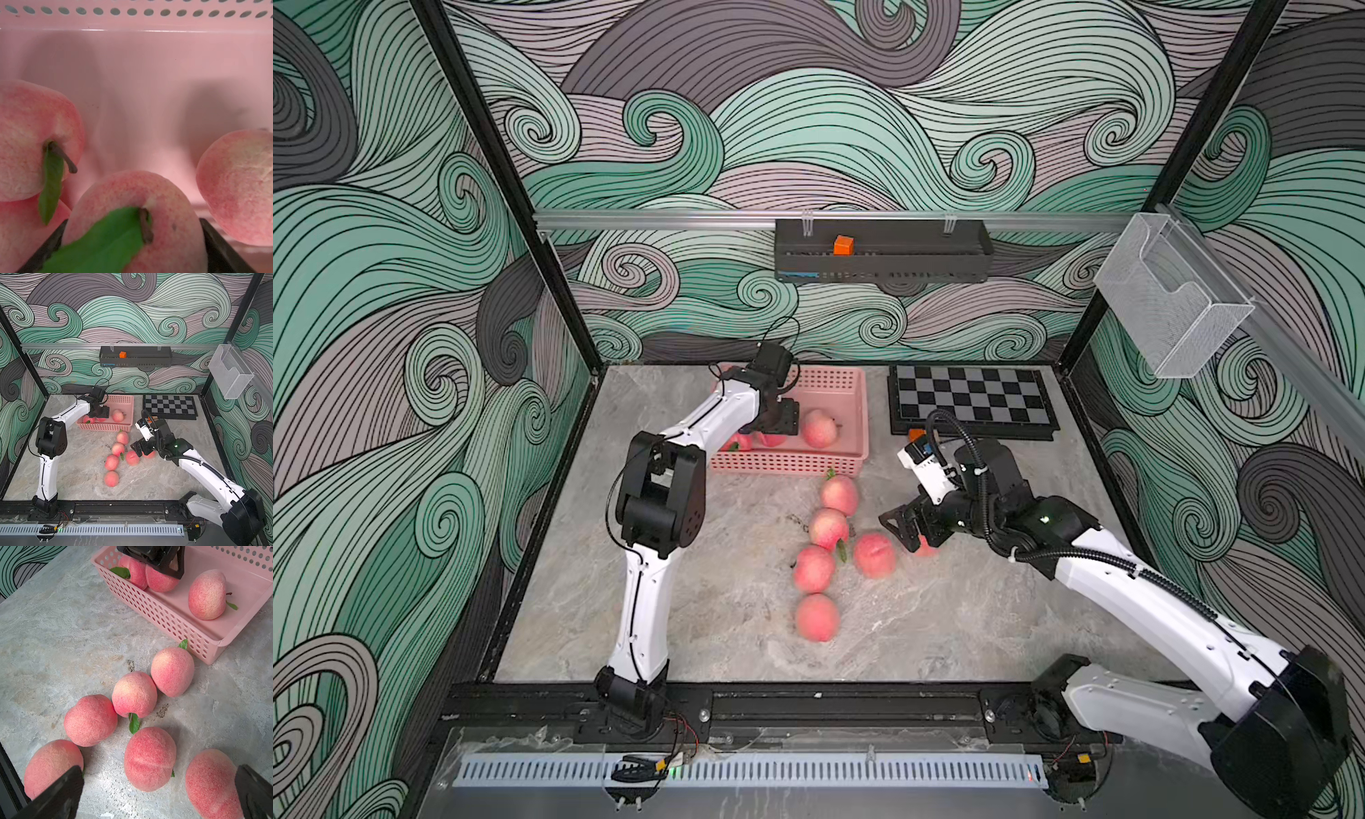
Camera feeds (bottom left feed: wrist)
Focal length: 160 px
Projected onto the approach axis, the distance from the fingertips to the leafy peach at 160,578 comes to 30.3 cm.
